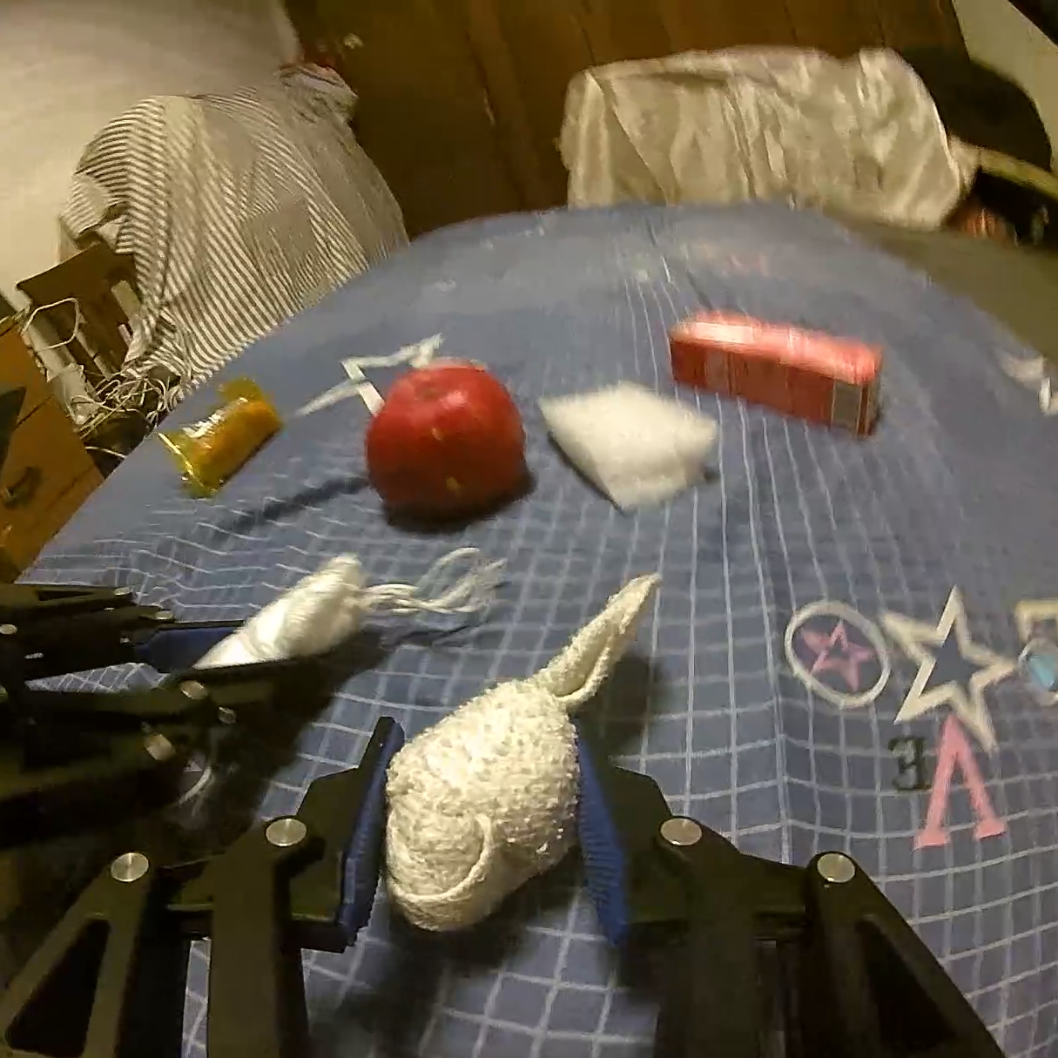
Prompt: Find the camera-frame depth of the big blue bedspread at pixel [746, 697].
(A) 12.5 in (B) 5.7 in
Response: B

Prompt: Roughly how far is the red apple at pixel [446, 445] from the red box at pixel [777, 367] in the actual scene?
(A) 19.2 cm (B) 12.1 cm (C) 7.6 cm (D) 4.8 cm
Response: A

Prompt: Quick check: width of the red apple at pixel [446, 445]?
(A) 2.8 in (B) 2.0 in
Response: A

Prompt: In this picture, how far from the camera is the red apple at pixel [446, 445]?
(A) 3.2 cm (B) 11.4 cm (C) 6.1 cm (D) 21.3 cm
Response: D

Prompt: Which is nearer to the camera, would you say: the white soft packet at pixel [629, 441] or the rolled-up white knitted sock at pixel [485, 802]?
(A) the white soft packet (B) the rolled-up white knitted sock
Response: B

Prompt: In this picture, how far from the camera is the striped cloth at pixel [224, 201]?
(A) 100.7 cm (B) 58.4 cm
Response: A

